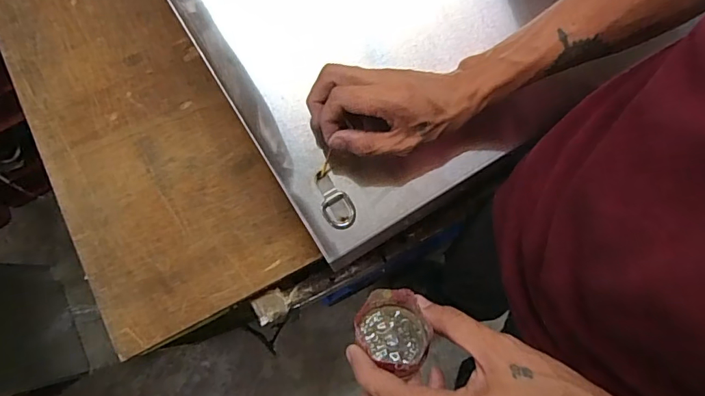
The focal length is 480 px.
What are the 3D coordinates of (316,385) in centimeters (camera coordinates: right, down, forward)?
(-10.1, 51.9, 131.2)

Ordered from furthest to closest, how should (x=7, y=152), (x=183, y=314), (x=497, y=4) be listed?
(x=7, y=152)
(x=183, y=314)
(x=497, y=4)

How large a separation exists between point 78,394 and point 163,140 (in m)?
1.034

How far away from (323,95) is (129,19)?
0.428m

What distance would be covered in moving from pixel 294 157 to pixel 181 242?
0.724 ft

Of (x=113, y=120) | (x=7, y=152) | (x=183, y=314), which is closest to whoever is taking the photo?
(x=183, y=314)

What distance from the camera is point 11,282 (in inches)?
49.06

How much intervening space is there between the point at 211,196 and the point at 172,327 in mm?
168

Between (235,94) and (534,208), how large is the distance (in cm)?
29.9

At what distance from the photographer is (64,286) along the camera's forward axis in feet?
4.466

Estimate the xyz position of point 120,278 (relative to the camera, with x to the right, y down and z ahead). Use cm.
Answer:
(-29.0, 10.0, 58.2)

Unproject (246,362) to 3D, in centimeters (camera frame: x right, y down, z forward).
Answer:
(-29.9, 46.4, 132.6)

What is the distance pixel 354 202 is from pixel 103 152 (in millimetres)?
368

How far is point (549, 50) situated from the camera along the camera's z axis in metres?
0.407

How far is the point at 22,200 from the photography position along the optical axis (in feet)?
4.739

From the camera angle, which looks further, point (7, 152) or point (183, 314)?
point (7, 152)

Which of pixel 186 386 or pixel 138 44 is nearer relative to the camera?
pixel 138 44

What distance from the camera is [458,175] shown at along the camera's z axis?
496mm

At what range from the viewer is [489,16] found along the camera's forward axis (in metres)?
0.487

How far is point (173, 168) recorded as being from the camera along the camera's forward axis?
2.027ft

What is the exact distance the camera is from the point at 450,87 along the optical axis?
428 mm

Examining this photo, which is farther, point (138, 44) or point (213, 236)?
point (138, 44)

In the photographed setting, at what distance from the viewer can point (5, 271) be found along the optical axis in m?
1.238
